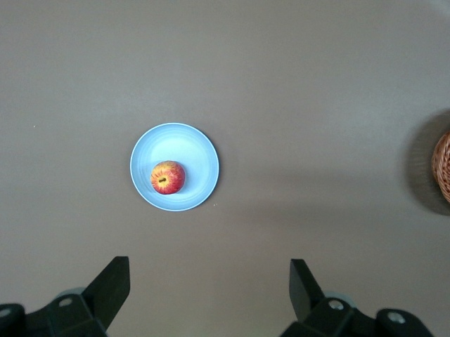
Q1. Which way should the end effector shift to line up with the apple located at <167, 175>, left or right?
A1. Left.

Q2. how far up or down should you move the gripper, in its own frame, to line up on the apple located at <167, 175> in m?
A2. Up by 0.017 metres.

Q3. Advance the TCP 0.27 metres along its approach direction: would it remain short of the apple located at <167, 175>? Answer yes or no.
A3. Yes.

